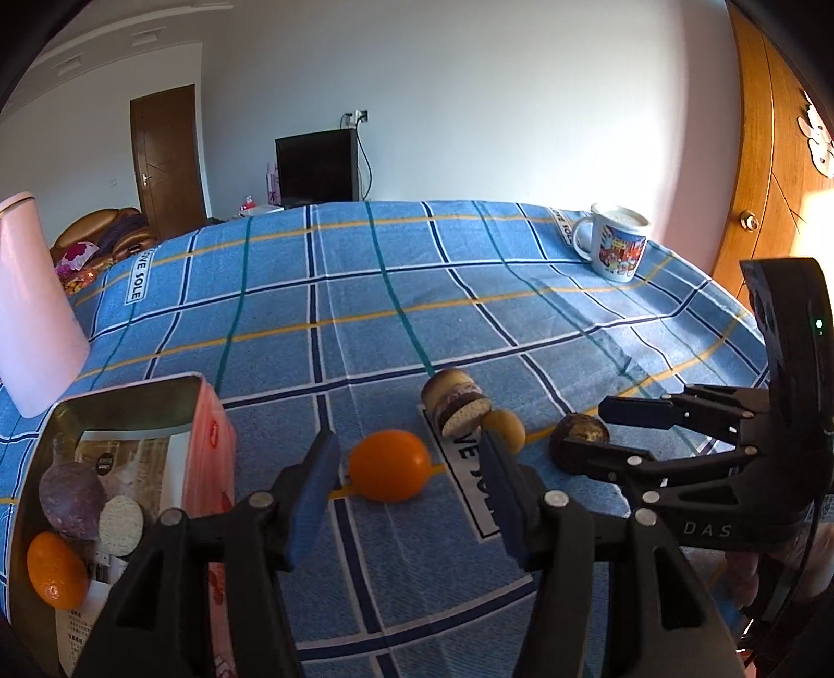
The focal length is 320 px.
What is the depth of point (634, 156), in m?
0.71
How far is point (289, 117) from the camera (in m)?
1.64
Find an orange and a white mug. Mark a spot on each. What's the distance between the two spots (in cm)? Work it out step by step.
Orange: at (389, 467), depth ~ 13.8 cm
White mug: at (621, 231), depth ~ 33.1 cm
Offset in the image plane ~ 36.3 cm
Depth offset = 33.1 - 13.8 = 19.3 cm
Total distance = sqrt(offset in the image plane**2 + depth offset**2) = sqrt(36.3**2 + 19.3**2) = 41.1 cm
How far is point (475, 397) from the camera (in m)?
0.16
